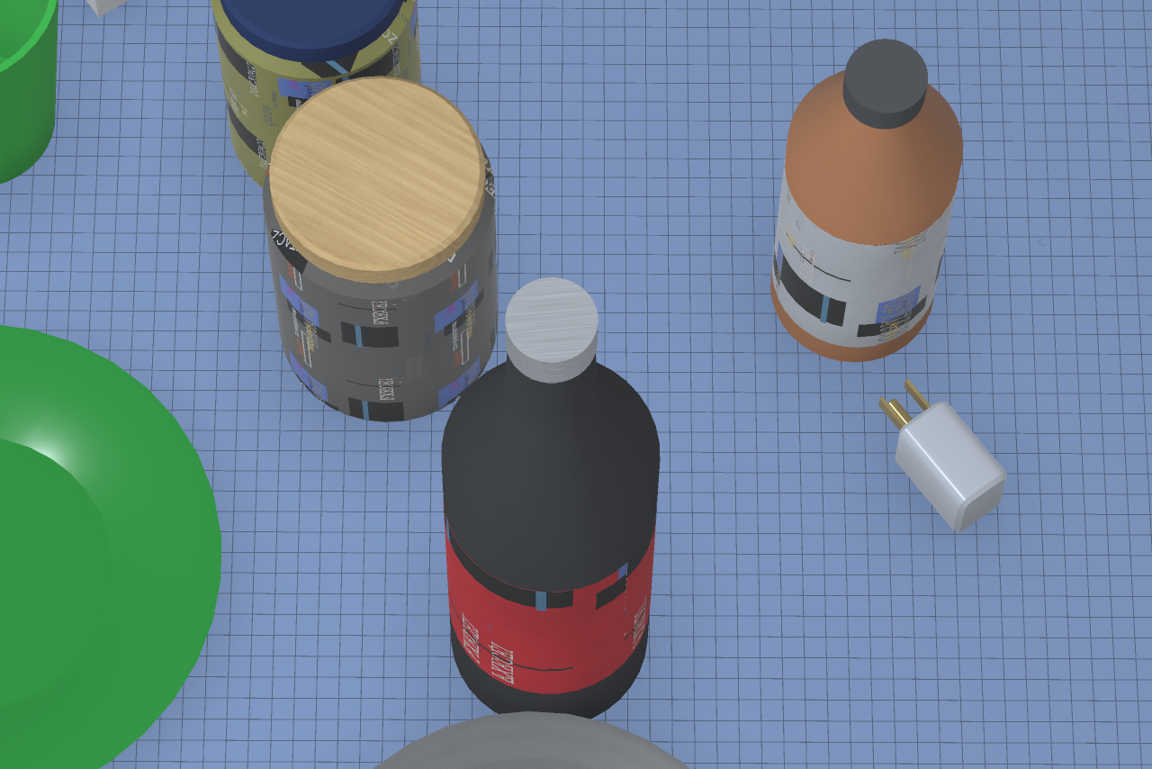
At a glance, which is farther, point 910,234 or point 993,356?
point 993,356

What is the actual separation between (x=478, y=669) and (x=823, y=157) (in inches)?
9.14

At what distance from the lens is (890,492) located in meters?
1.716

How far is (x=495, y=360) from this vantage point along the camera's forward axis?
173.6 centimetres

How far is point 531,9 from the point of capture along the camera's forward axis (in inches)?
70.76

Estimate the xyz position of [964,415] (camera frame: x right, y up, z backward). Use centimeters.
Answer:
(15.3, -1.2, -172.9)

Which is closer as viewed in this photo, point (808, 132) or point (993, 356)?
point (808, 132)

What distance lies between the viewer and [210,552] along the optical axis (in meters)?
1.687

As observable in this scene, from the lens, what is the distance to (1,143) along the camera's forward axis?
1723 millimetres

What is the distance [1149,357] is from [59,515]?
43.4 centimetres

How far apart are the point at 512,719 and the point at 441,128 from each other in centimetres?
22.5

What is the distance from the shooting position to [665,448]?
1722 millimetres

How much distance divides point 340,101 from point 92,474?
0.194 m

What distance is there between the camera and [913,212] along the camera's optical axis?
1.618 metres

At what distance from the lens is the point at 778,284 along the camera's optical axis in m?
1.721

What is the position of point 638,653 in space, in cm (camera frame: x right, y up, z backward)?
(2.4, -10.2, -166.1)
